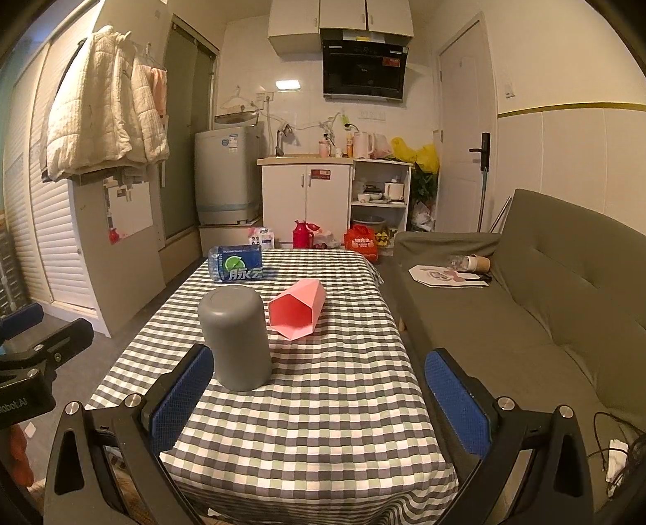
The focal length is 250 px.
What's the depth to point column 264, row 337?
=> roughly 25.1 cm
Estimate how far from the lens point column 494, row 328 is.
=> roughly 66.6 cm
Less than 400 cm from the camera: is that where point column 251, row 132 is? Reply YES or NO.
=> YES
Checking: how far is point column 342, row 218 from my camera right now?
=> roughly 202.3 cm
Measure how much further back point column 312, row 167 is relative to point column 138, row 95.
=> roughly 111.9 cm
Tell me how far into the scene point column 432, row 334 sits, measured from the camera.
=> roughly 66.8 cm
